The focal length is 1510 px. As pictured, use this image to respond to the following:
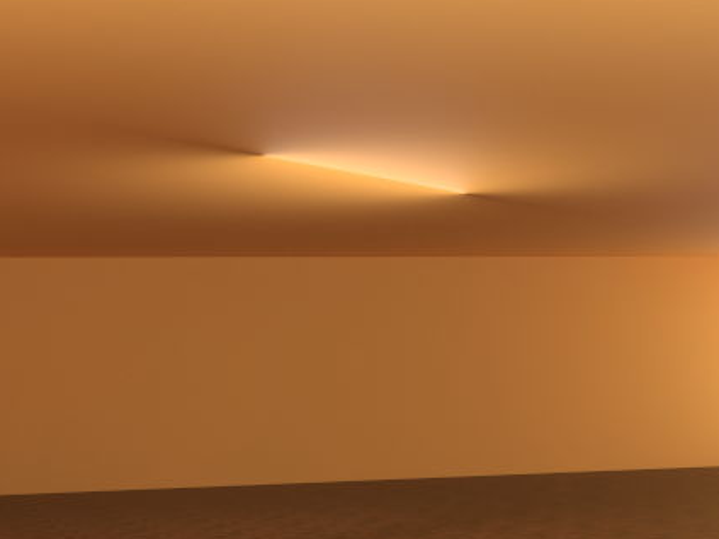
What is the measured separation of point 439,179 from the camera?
744 centimetres

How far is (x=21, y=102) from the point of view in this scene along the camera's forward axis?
523 cm

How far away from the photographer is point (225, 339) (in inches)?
443

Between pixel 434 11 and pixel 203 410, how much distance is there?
7.37 metres

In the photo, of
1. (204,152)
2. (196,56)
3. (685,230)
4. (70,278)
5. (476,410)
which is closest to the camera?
(196,56)

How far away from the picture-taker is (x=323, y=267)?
454 inches

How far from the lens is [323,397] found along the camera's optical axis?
37.6 ft

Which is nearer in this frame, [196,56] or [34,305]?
[196,56]

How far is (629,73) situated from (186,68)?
147 centimetres

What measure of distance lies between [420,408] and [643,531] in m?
4.71

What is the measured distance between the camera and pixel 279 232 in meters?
9.66

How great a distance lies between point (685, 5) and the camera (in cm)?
418

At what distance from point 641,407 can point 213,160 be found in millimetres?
6461

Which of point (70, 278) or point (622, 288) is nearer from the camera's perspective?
point (70, 278)

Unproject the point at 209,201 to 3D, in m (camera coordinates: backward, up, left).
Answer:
(-8.03, 0.36, 0.80)

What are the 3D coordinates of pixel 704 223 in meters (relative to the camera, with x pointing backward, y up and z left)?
(-9.86, 0.29, -2.23)

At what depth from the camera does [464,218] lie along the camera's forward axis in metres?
9.18

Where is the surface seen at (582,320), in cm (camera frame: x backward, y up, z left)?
(-1211, -41, -178)

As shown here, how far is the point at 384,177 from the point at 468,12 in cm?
316

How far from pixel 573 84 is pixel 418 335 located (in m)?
6.60

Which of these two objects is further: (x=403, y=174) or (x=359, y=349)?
(x=359, y=349)

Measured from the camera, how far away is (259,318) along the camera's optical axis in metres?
11.4

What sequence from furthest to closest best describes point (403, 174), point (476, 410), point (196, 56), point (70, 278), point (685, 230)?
point (476, 410) > point (70, 278) > point (685, 230) > point (403, 174) > point (196, 56)
